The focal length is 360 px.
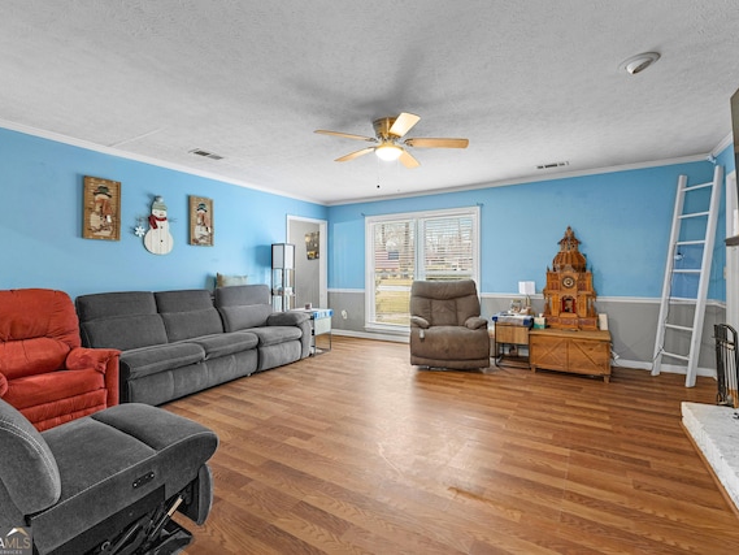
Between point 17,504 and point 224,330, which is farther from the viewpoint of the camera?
point 224,330

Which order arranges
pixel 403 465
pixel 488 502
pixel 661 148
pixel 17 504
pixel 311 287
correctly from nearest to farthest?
pixel 17 504, pixel 488 502, pixel 403 465, pixel 661 148, pixel 311 287

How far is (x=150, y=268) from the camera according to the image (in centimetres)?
419

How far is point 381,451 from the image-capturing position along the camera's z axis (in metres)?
2.47

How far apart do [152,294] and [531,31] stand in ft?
13.7

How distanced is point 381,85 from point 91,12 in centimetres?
165

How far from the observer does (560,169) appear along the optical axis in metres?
4.76

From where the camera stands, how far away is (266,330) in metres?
4.56

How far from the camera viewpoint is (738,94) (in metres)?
2.05

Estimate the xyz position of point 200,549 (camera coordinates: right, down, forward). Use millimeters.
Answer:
(-761, 1221, 1604)

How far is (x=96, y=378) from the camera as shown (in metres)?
2.78

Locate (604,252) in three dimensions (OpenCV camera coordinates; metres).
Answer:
(3.04, -0.31, 4.70)

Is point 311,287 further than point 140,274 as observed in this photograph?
Yes

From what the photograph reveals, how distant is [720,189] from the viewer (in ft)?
12.7

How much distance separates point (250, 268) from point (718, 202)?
19.0 feet

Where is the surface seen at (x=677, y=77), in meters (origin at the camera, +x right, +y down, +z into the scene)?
(2.08, -1.35, 2.47)

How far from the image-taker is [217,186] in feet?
16.3

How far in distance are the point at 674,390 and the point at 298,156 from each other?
4697 mm

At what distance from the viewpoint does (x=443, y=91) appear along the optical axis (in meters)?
2.65

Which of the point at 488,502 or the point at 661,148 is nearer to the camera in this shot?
the point at 488,502

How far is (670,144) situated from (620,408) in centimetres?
279

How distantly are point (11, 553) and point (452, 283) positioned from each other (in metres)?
4.52

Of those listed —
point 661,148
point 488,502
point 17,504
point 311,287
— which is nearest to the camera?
point 17,504
